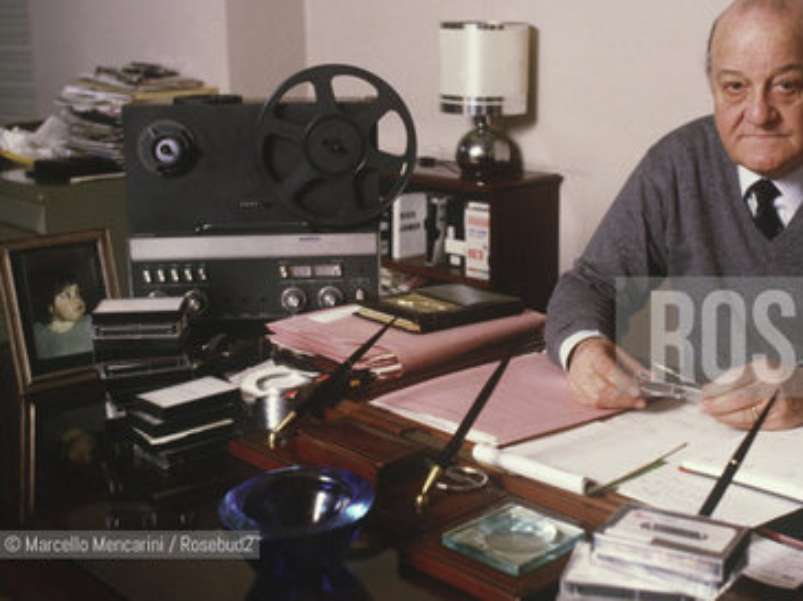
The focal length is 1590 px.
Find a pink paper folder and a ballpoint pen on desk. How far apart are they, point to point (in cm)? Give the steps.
Pink paper folder: pixel (405, 344), depth ~ 217.7 cm
Ballpoint pen on desk: pixel (460, 434), depth ~ 181.2 cm
Offset in the image plane ~ 12.4 cm
Depth offset = 217.7 - 181.2 = 36.5 cm
Total distance = sqrt(offset in the image plane**2 + depth offset**2) = sqrt(12.4**2 + 36.5**2) = 38.5 cm
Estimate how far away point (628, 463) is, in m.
1.88
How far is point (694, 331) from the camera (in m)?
2.52
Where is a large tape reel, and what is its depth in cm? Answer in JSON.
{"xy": [335, 150], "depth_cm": 235.8}
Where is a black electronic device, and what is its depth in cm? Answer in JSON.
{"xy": [265, 194], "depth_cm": 235.9}
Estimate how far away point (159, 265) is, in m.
2.32
